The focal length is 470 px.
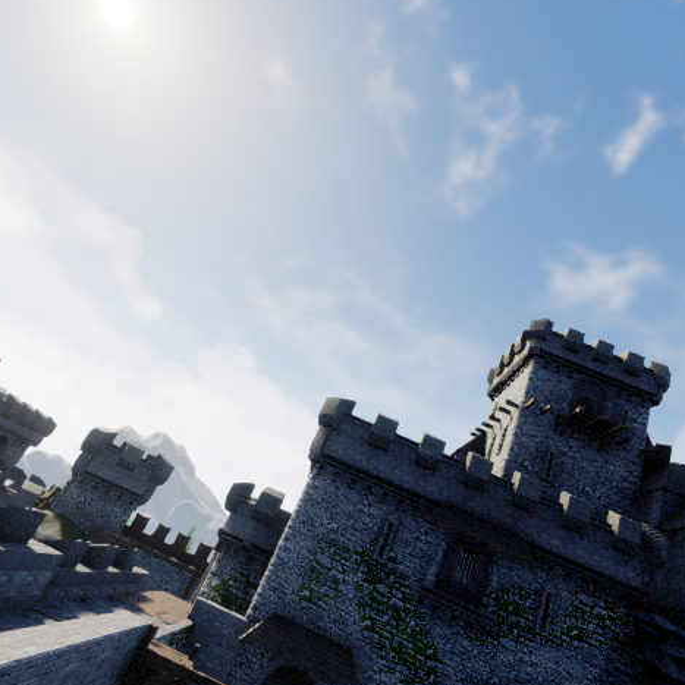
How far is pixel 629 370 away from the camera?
36.5 meters

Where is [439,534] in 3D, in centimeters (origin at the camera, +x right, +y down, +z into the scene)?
(552, 1097, 2568)

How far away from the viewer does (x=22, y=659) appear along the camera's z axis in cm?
823

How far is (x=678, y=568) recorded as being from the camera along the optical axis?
26.2m

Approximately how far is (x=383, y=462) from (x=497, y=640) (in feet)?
35.7

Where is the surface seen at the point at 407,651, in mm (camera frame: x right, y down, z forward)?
(3346, 15924, 22983)

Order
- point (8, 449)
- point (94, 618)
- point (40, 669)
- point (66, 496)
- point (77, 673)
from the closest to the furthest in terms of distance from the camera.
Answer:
point (40, 669) → point (77, 673) → point (94, 618) → point (66, 496) → point (8, 449)

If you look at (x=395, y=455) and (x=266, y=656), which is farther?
(x=395, y=455)

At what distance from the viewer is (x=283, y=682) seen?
22.8 m

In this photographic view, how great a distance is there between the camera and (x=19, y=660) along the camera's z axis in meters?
8.14

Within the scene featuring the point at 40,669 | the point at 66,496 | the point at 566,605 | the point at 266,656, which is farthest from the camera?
the point at 66,496

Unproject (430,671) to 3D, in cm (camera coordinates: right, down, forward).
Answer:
(450, 1673, 2265)

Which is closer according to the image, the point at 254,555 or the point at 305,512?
the point at 305,512

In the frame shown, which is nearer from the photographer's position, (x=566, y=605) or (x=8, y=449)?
(x=566, y=605)

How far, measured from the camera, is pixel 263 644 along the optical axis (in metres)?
22.9

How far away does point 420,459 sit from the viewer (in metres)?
26.8

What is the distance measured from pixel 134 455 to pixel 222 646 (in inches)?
779

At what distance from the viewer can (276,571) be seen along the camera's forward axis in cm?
2447

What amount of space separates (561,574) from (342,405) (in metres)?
15.5

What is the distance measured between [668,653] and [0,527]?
2968 cm

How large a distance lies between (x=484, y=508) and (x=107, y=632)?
20.3 meters

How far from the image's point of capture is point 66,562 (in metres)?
16.9

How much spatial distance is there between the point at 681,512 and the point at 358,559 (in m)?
21.2
